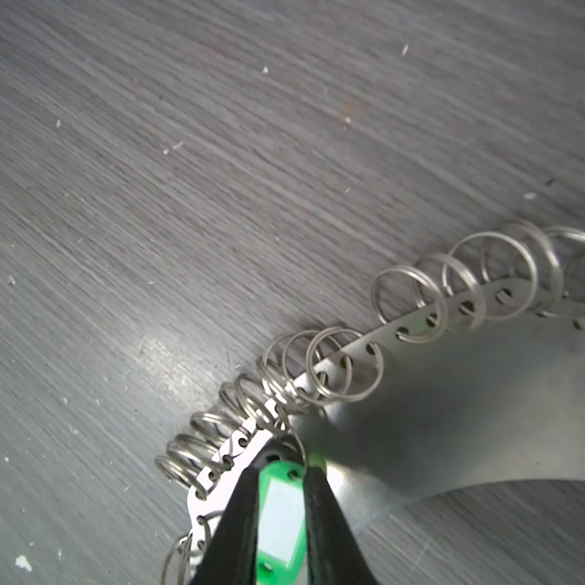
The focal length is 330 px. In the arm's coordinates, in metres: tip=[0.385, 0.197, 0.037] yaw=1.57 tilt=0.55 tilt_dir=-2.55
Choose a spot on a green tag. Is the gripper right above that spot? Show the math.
Green tag: pixel (280, 555)
Spot straight below the gripper: (296, 455)
Error right in the image ≈ -0.006 m
Error up in the image ≈ -0.033 m
Image right, in the arm's axes = (cos(yaw), sin(yaw)) = (cos(1.57), sin(1.57)) = (0.001, 1.000)
Image up, in the arm's axes = (-sin(yaw), cos(yaw)) = (-1.000, 0.001)
Move = error right × image right + error up × image up = -0.006 × (0.001, 1.000) + (-0.033) × (-1.000, 0.001) = (0.033, -0.006) m
New position = tip + move = (0.385, 0.197) + (0.033, -0.006) = (0.418, 0.191) m
Length of the move = √(0.033² + (-0.006)²) = 0.034 m
Lined up (within 0.02 m)? 0.034 ≥ 0.02, so no
